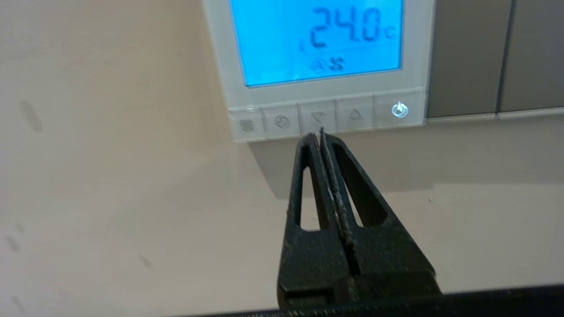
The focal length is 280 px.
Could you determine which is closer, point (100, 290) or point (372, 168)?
point (372, 168)

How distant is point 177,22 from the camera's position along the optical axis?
0.403 ft

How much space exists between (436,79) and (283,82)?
0.202 ft

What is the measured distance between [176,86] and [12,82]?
0.275 feet

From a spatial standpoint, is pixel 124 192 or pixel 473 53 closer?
pixel 473 53

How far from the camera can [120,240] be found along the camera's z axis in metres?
0.186

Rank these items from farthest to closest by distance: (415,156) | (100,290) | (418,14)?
(100,290) → (415,156) → (418,14)

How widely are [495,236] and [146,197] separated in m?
0.206

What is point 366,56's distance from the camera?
110 millimetres

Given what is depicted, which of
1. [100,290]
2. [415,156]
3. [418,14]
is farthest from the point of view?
[100,290]

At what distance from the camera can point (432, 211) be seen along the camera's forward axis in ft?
0.522

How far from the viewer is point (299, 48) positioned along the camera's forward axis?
4.35 inches

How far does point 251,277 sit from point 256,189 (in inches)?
2.84

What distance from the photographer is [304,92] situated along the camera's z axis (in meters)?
0.118

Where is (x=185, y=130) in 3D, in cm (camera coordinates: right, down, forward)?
(-5.1, -1.6, 14.6)

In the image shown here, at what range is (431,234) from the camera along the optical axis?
16.6 cm

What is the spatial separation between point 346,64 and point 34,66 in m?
0.148

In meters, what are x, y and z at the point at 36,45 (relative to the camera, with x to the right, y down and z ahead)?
(-0.116, -0.054, 0.131)

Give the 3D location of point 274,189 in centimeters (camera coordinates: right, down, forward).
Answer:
(-0.5, 1.6, 15.9)

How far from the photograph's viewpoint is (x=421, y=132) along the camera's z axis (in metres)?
0.138

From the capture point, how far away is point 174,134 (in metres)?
0.148

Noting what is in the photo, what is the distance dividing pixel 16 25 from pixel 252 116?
11.6cm

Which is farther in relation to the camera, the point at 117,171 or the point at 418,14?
the point at 117,171
